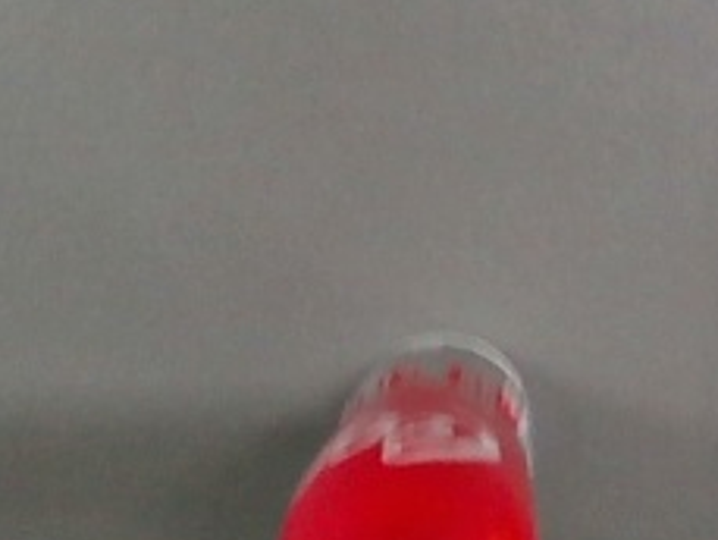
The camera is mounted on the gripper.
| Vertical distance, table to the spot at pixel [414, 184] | 0 mm. |
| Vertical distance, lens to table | 342 mm. |
